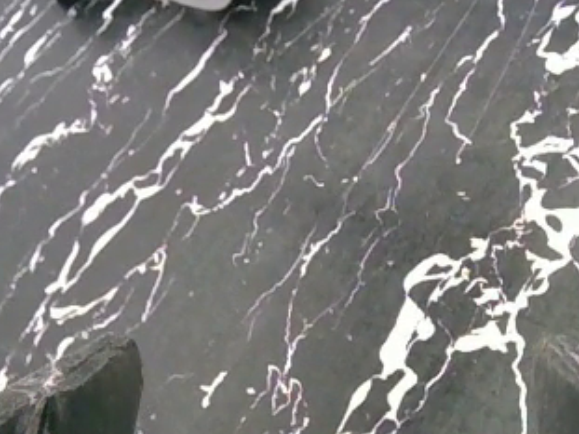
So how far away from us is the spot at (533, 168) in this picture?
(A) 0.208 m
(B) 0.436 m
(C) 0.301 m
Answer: (C) 0.301 m
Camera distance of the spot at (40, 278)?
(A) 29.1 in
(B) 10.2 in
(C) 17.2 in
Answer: (C) 17.2 in
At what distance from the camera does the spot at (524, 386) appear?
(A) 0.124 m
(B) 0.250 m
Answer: (B) 0.250 m
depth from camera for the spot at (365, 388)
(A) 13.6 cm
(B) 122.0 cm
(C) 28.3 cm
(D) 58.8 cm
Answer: (C) 28.3 cm
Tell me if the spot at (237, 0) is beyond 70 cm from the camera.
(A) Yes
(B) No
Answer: (B) No
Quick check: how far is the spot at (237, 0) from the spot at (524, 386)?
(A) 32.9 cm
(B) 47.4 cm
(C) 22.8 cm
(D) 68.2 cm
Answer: (A) 32.9 cm
